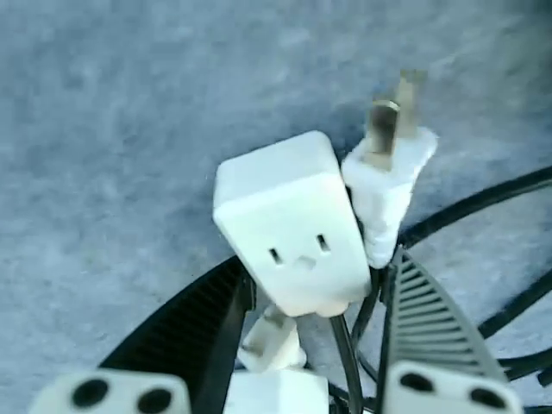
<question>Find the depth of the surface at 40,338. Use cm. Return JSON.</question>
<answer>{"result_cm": 15.6}</answer>
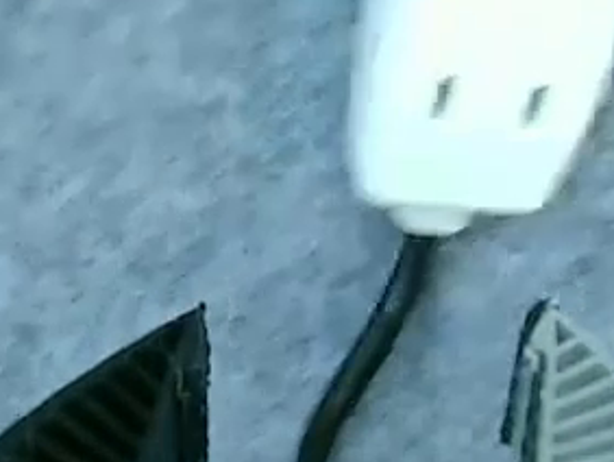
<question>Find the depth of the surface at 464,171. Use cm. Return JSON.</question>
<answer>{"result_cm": 13.9}</answer>
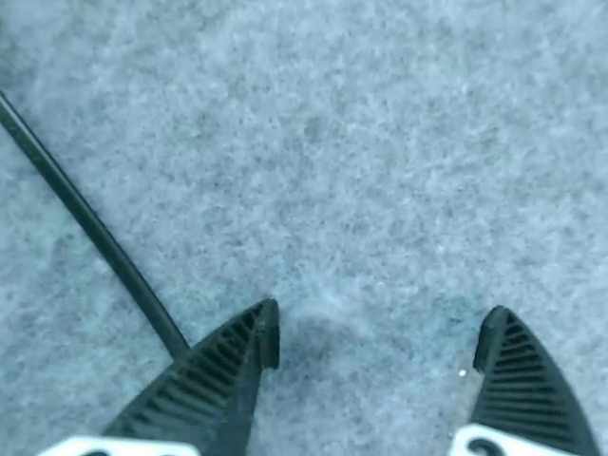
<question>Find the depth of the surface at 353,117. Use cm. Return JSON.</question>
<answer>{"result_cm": 11.8}</answer>
